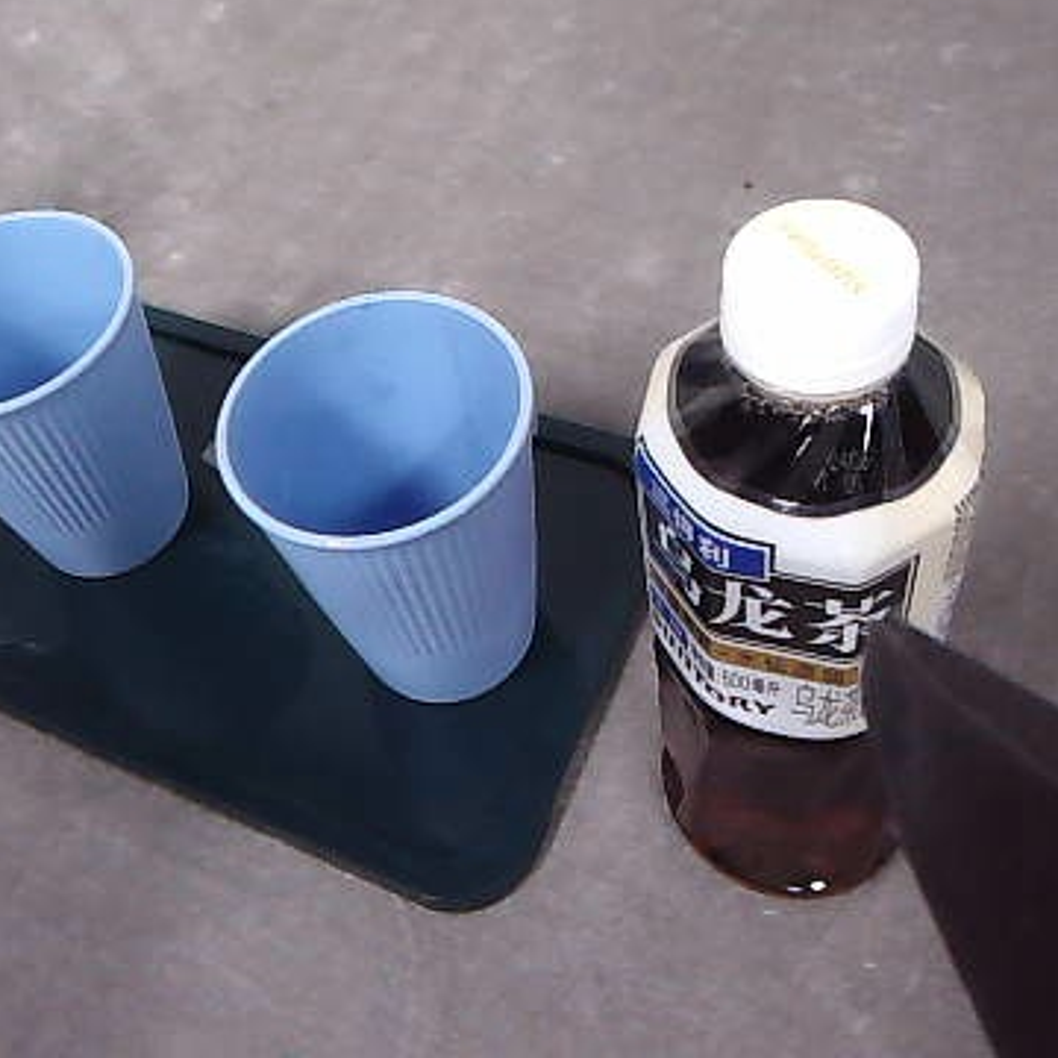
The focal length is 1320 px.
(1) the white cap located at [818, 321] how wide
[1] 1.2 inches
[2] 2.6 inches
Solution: [1]
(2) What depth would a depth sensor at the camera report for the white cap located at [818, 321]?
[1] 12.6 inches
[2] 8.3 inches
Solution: [2]
